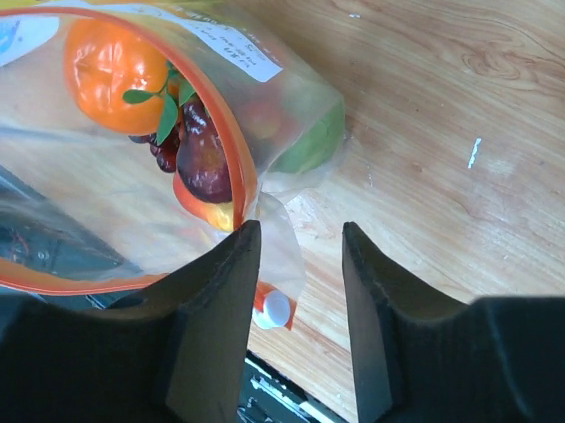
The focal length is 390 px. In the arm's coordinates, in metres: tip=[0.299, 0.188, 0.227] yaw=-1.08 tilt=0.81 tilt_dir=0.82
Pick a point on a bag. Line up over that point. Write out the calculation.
Bag: at (90, 213)
Spot straight below the gripper: (386, 178)
Gap right in the picture ~ -0.357 m
Gap up in the picture ~ -0.055 m
Picture right, in the arm's axes = (cos(yaw), sin(yaw)) = (cos(-1.08), sin(-1.08)) = (0.471, -0.882)
Picture up, in the arm's axes = (-sin(yaw), cos(yaw)) = (0.882, 0.471)
Move = gap right * picture right + gap up * picture up = -0.357 * (0.471, -0.882) + (-0.055) * (0.882, 0.471) = (-0.217, 0.289) m
New position = tip + move = (0.299, 0.188) + (-0.217, 0.289) = (0.082, 0.477) m
Distance to move = sqrt((-0.217)**2 + 0.289**2) = 0.361 m
Already lined up (within 0.02 m)? 0.361 >= 0.02, so no
